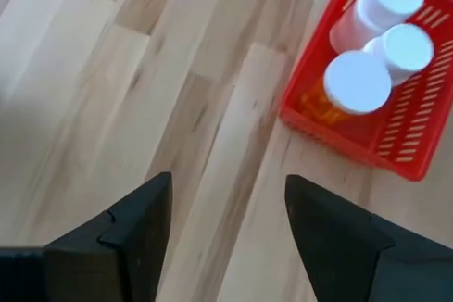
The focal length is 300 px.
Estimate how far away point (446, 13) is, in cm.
24.3
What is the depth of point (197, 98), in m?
0.266
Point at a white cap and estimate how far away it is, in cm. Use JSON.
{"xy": [357, 80], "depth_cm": 20.4}
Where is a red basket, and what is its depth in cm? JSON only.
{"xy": [387, 138], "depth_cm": 25.6}
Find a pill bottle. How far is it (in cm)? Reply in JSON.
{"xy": [392, 0], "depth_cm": 21.4}
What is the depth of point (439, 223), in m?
0.256
